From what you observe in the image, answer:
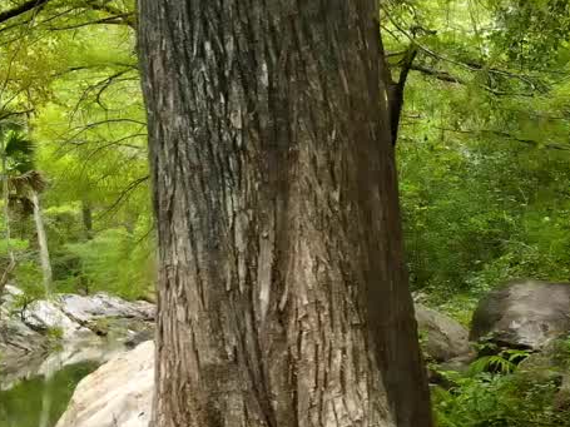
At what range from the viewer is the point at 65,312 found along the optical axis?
30.1m

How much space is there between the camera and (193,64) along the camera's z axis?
12.1 feet

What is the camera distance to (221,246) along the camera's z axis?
365cm

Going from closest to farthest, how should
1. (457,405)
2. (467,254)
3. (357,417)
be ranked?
(357,417) < (457,405) < (467,254)

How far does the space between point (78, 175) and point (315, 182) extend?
10.0 m

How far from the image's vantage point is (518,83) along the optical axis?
7.67 m

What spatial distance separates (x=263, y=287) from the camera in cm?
360

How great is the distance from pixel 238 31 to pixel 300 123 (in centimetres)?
38

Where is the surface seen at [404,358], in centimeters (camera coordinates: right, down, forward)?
(44, 54, 374)

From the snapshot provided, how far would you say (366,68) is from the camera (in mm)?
3873

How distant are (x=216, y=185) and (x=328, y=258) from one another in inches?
18.9

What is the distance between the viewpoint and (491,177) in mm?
14570

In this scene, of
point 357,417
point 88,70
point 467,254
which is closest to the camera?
point 357,417

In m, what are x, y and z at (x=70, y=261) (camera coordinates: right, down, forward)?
(-7.52, 1.71, 36.37)

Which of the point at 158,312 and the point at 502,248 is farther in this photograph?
the point at 502,248

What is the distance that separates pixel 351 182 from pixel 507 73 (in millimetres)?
3891

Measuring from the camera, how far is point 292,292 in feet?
11.7

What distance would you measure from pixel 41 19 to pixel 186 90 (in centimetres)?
551

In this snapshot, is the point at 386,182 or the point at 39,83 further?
the point at 39,83

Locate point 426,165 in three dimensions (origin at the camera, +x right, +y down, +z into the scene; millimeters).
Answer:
(2059, -679, 14851)

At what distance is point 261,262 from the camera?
3618 mm

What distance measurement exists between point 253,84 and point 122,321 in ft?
96.1

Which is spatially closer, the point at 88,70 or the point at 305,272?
the point at 305,272
